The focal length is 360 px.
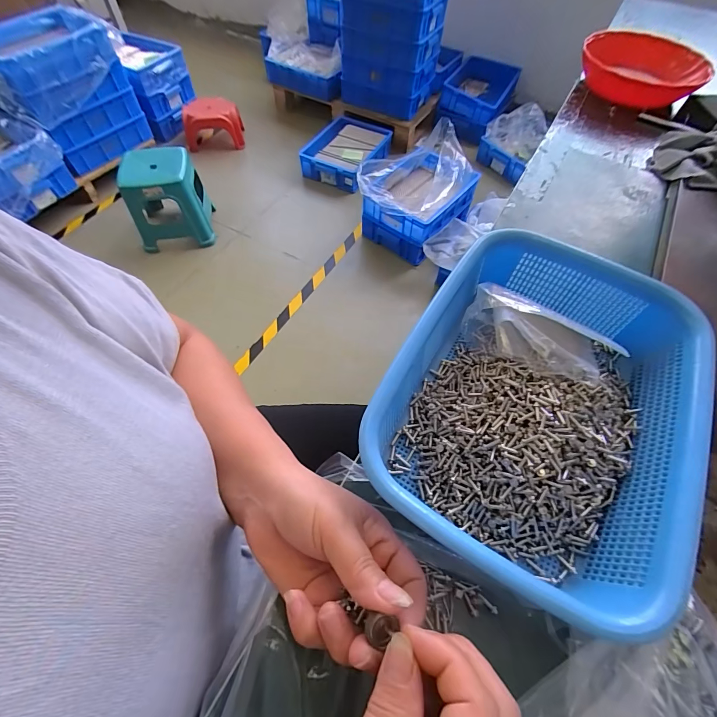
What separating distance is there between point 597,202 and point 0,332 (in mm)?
621

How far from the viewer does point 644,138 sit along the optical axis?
1.898ft

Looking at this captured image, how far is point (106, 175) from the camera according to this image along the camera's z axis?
1.60 metres

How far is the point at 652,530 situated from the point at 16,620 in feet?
1.10

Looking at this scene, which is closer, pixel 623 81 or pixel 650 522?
pixel 650 522

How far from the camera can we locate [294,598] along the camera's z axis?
0.20 meters

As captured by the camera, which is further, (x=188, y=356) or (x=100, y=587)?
(x=188, y=356)

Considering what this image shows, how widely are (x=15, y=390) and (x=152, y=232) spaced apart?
5.232 ft

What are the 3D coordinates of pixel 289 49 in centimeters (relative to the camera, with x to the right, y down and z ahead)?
(-38.8, -174.5, 200.9)

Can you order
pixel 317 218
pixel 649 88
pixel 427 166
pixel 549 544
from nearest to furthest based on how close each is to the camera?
pixel 549 544 < pixel 649 88 < pixel 427 166 < pixel 317 218

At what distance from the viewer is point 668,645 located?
20.3 cm

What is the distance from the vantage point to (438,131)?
56.46 inches

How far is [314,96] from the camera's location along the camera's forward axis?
1971 mm

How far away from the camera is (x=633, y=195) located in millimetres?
499

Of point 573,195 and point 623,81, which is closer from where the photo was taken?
point 573,195

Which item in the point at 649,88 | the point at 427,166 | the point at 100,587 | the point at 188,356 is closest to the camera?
the point at 100,587

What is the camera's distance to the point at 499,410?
0.29m

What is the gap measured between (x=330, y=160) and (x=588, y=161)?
53.86 inches

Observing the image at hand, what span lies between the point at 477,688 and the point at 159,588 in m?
0.16

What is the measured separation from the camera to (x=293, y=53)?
1996 mm

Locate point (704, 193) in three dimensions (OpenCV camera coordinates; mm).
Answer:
(454, -216, 472)

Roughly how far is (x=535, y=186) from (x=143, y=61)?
2247 millimetres

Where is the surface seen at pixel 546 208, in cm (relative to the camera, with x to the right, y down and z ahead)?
(25.3, -20.2, 48.2)
